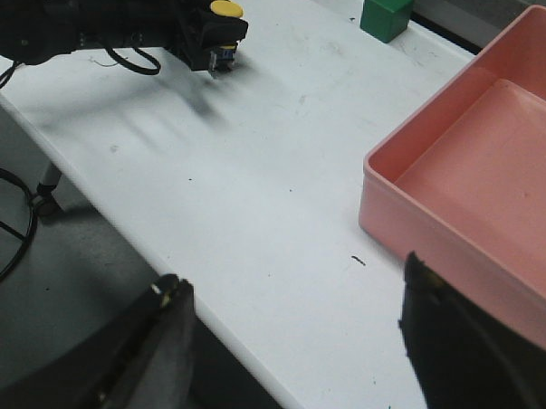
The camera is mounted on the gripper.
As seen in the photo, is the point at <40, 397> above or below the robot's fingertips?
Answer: Below.
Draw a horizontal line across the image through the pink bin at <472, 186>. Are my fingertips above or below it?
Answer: Below.
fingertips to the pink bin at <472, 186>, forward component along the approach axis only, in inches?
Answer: Approx. 13.6 inches.
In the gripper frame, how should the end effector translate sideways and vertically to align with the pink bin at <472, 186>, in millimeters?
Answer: 190 millimeters right, 101 millimeters down.
